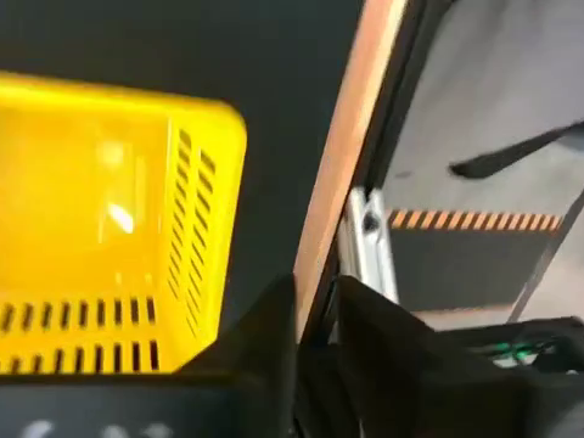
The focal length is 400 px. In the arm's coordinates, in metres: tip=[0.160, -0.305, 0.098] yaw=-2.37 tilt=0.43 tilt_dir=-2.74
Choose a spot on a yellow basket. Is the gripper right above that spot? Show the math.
Yellow basket: pixel (63, 181)
Going straight down, the gripper lands at: (220, 169)
Offset right in the image ≈ -0.068 m
Offset up in the image ≈ 0.005 m, after correcting for the viewing angle (in raw pixels, the point is below the landing spot)
Image right, in the arm's axes = (cos(yaw), sin(yaw)) = (cos(-2.37), sin(-2.37)) = (-0.717, -0.697)
Image up, in the arm's axes = (-sin(yaw), cos(yaw)) = (0.697, -0.717)
Move = offset right × image right + offset up × image up = -0.068 × (-0.717, -0.697) + 0.005 × (0.697, -0.717) = (0.052, 0.044) m
Target = tip + move = (0.160, -0.305) + (0.052, 0.044) = (0.212, -0.261) m
Length of the move = √(0.052² + 0.044²) = 0.068 m
Lined up (within 0.02 m)? 0.068 ≥ 0.02, so no
